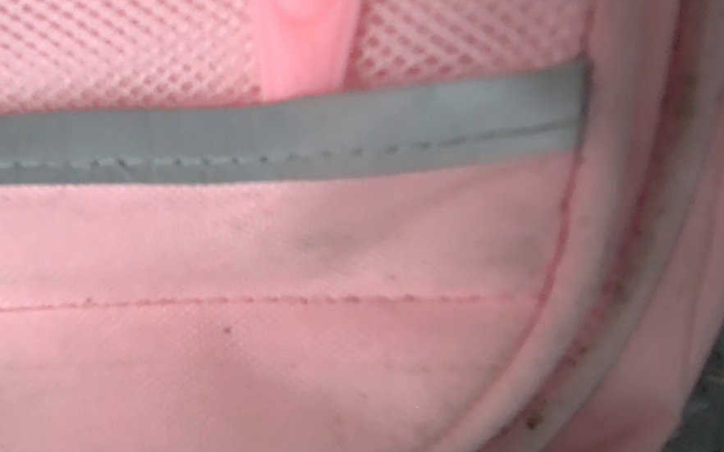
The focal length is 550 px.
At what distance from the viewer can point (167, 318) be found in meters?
0.08

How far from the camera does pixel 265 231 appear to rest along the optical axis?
7.6cm

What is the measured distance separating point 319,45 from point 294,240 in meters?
0.03

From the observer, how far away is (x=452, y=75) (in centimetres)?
7.4

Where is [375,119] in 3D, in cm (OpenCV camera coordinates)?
(0.1, -1.3, 7.3)

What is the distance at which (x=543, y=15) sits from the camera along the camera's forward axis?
2.97 inches

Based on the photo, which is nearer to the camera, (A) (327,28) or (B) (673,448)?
(A) (327,28)

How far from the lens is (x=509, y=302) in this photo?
8.9cm

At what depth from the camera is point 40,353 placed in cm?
7.7

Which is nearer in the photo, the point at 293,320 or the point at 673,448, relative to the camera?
the point at 293,320

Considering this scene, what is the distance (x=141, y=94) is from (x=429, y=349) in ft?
0.18

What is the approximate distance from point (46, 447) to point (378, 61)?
2.88 inches

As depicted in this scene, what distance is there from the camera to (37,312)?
0.250ft

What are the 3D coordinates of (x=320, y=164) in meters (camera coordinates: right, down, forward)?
(-0.006, -0.007, 0.073)

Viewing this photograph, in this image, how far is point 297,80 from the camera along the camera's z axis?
0.07 meters

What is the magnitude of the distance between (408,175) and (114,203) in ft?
0.13

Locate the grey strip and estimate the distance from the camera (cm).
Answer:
(29, 152), 6.6 cm
